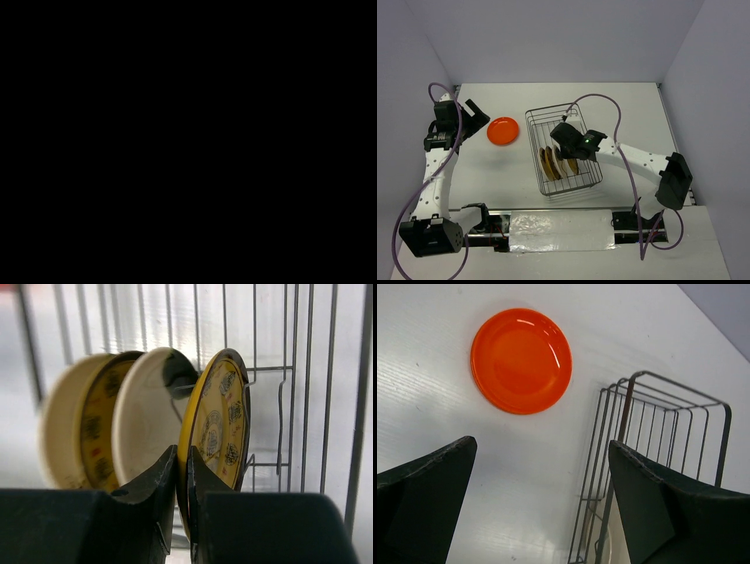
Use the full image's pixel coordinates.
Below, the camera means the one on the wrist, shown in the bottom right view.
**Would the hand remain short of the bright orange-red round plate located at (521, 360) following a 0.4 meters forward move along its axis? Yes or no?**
No.

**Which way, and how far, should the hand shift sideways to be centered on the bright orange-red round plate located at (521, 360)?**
Roughly 3.9 centimeters to the left for the bright orange-red round plate located at (521, 360).

